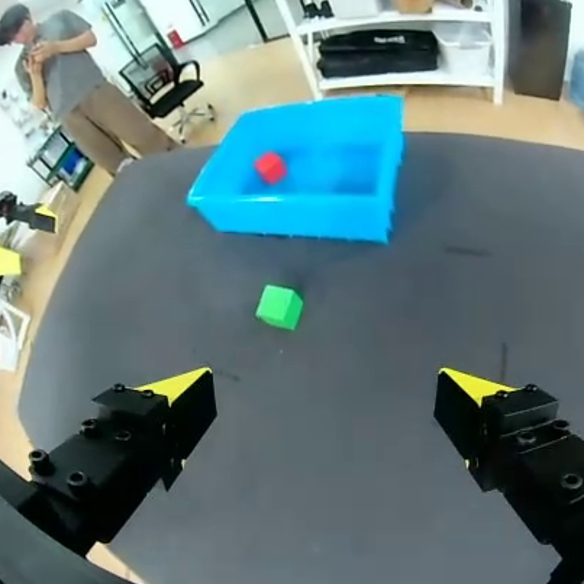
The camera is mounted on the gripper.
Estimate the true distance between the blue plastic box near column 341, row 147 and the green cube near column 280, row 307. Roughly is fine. About 0.24 m
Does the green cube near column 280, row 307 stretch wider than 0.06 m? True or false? False
